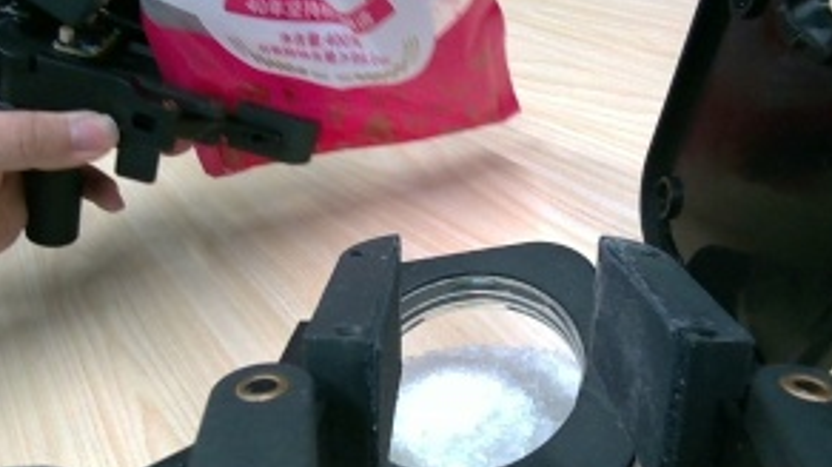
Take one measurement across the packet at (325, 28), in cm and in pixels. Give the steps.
Real span: about 14.6 cm
Edge pixels: (146, 28), (502, 28)
Span in the image = 502 - 146 = 356 px
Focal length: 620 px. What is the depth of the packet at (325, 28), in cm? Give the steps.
Distance from the camera = focal length * real span / span in the image = 620 * 14.6 / 356 = 25.4 cm
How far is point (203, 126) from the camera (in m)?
0.26
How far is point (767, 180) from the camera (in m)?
0.11
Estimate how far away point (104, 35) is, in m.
0.25
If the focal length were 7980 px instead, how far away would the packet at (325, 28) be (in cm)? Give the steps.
Distance from the camera = focal length * real span / span in the image = 7980 * 14.6 / 356 = 327.3 cm
